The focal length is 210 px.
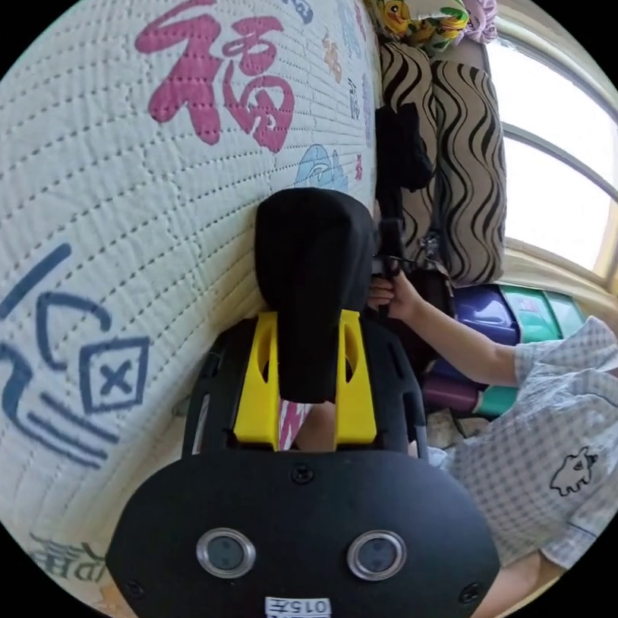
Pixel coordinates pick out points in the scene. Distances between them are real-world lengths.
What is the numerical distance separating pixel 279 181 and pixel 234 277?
0.078 metres

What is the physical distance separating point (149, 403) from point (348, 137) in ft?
1.217

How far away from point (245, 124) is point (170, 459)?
0.200 m

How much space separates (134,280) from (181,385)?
0.061m

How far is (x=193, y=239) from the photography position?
0.288 feet

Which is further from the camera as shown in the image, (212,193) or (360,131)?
(360,131)

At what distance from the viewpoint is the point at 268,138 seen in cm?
11.1

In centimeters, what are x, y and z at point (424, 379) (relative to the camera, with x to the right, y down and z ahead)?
(64.3, 39.0, 104.5)

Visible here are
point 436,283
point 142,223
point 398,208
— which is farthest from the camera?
point 436,283

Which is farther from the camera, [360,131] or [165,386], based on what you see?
[360,131]

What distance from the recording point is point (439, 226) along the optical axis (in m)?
0.941

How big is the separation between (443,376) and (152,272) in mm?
1354

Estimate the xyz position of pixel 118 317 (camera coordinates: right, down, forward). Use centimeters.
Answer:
(-7.3, 0.4, 6.2)

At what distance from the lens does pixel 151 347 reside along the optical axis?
0.256 ft

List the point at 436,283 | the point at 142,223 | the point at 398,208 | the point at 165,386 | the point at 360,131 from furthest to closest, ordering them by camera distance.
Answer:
1. the point at 436,283
2. the point at 398,208
3. the point at 360,131
4. the point at 165,386
5. the point at 142,223

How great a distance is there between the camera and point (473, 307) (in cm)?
91.3

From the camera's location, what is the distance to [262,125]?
10.1 cm

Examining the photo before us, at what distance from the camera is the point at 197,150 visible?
0.072 meters

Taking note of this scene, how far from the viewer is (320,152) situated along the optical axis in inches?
7.17

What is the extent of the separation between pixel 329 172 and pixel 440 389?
1.292 metres

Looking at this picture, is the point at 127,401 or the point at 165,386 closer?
the point at 127,401

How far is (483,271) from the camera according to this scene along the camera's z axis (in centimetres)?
89.2

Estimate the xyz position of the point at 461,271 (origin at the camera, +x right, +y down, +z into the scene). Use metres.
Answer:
(0.808, -0.197, 0.951)
